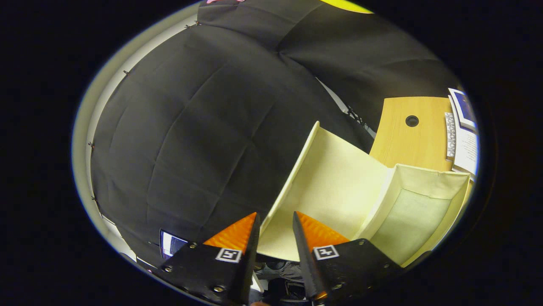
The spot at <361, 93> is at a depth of 55.7 centimetres.
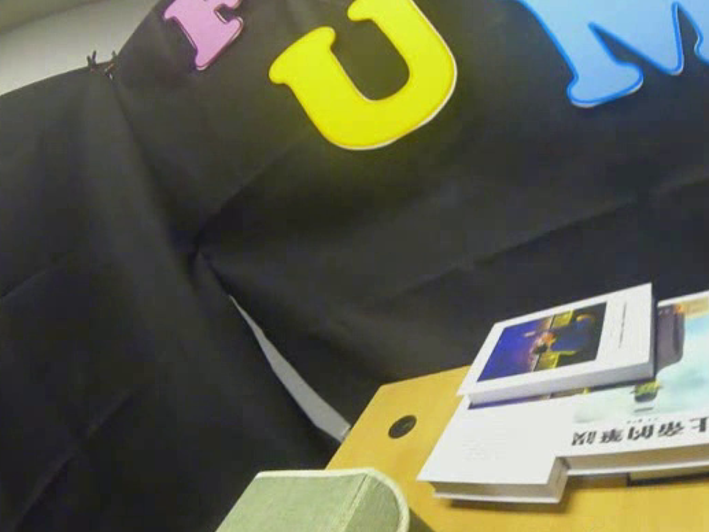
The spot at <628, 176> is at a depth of 53.0 centimetres.
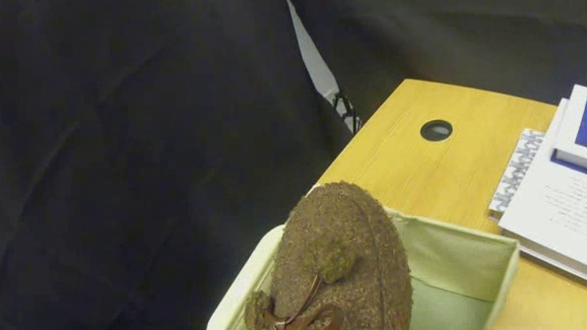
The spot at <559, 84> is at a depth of 42.2 centimetres.
